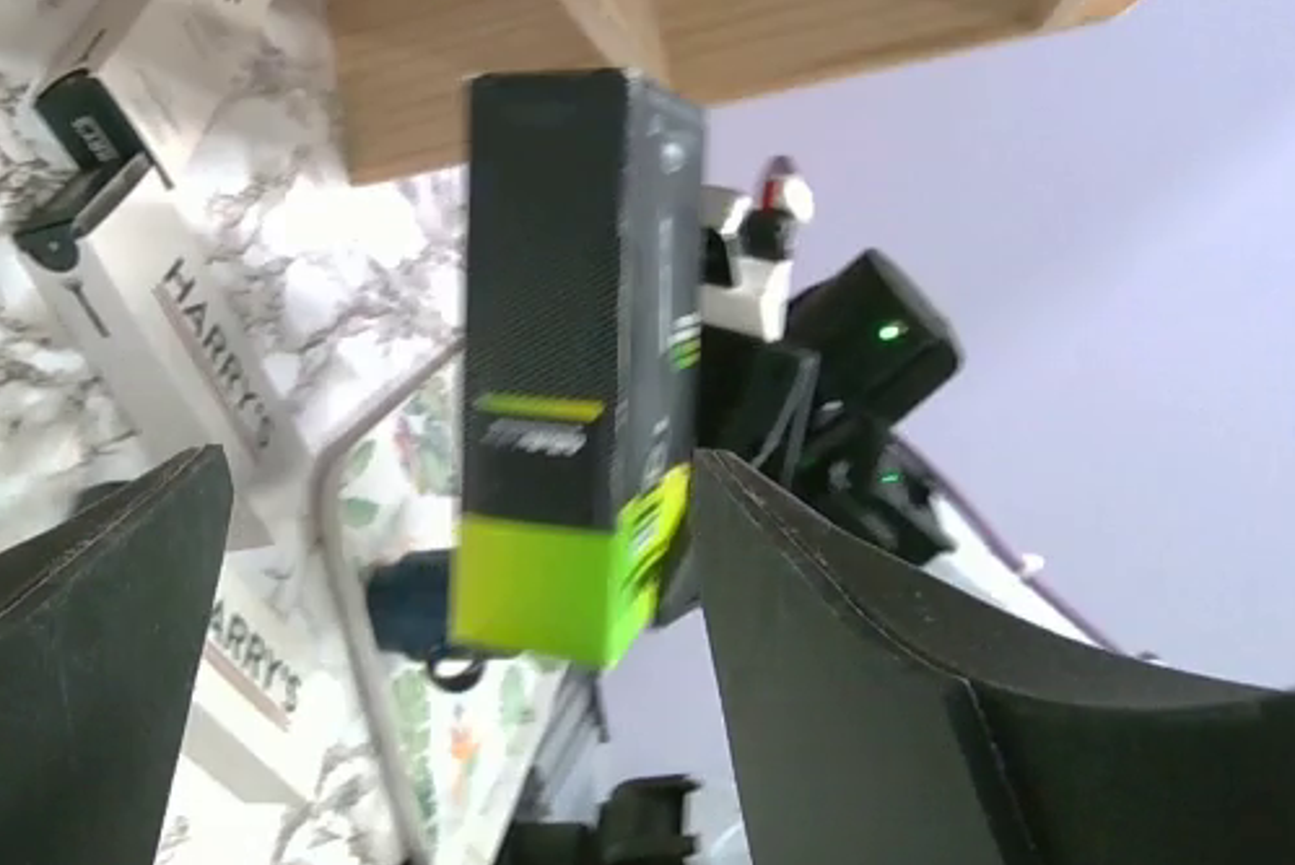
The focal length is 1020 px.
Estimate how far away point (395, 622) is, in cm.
57.7
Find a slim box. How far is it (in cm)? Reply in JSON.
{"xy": [582, 250], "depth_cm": 30.8}
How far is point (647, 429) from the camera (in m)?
0.338
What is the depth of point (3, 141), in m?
0.380
